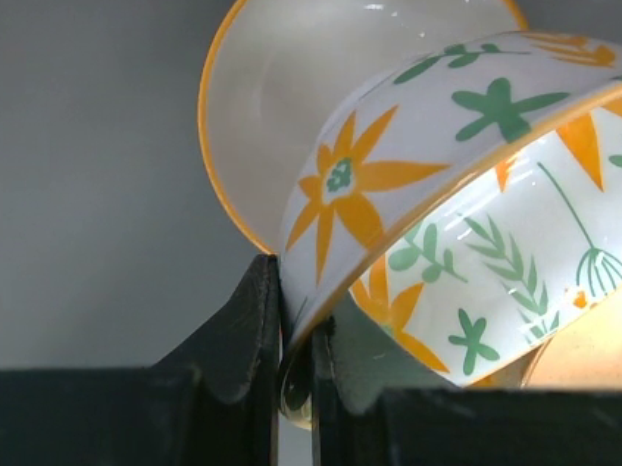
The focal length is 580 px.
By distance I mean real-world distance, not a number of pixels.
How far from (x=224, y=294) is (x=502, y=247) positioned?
0.119 m

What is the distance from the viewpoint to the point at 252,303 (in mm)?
109

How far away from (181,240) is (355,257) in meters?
0.158

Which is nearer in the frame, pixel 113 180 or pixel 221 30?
pixel 221 30

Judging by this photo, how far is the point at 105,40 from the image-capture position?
0.208 metres

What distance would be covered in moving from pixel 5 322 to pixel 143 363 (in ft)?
0.193

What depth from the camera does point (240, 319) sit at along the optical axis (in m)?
0.100

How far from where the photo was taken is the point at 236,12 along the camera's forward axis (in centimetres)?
16.2

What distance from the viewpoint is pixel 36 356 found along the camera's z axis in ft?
0.786

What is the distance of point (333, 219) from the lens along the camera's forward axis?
98 millimetres

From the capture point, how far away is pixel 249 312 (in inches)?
4.12

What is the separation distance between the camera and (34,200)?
221mm

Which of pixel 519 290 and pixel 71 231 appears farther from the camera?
pixel 71 231

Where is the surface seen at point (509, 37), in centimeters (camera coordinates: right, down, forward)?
(3.8, -3.8, 11.0)

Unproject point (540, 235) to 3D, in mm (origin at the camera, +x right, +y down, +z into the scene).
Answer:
(67, 1, 171)

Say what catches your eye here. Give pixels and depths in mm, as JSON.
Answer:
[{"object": "floral bowl", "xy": [506, 222], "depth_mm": 174}]

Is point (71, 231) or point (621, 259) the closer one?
point (621, 259)

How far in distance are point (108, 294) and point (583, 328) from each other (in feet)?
0.582
